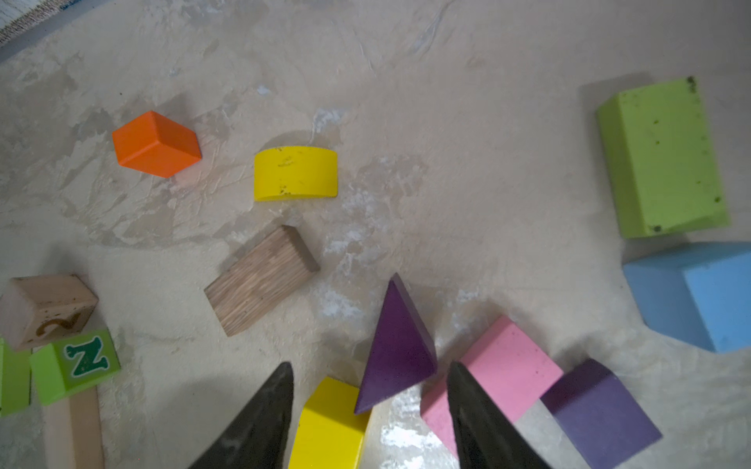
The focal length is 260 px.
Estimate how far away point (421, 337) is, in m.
0.117
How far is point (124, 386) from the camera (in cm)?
17.7
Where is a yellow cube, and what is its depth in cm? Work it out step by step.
Location: (329, 422)
Edge pixels: (299, 420), (365, 436)
Size in the image = sqrt((365 - 299)^2 + (436 - 420)^2) = 68 px
Physical size ≈ 3.1 cm
Depth = focal length * physical size / size in the image = 260 * 3.1 / 68 = 11.9 cm
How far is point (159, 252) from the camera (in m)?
0.177
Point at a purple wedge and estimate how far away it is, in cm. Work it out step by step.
Location: (396, 349)
Edge pixels: (372, 343), (437, 360)
Size in the image = sqrt((437 - 372)^2 + (360 - 343)^2) = 67 px
Physical size ≈ 2.9 cm
Depth = focal length * physical size / size in the image = 260 * 2.9 / 67 = 11.3 cm
